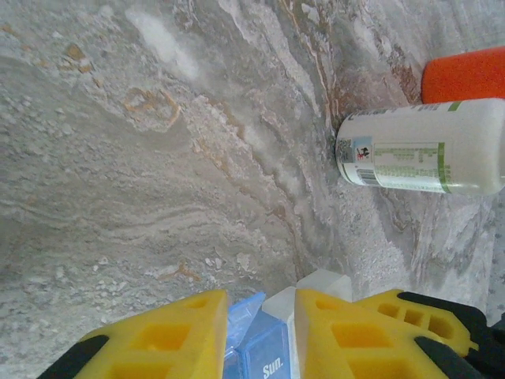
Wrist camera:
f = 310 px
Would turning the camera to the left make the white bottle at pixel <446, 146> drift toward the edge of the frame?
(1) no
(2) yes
2
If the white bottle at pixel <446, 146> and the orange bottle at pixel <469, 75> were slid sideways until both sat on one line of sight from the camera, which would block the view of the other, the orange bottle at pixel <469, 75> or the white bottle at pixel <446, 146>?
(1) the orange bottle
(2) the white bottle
2
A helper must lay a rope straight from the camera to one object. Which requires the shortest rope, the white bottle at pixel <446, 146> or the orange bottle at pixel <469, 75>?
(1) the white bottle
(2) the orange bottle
1
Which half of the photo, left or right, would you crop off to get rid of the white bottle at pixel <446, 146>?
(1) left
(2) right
2
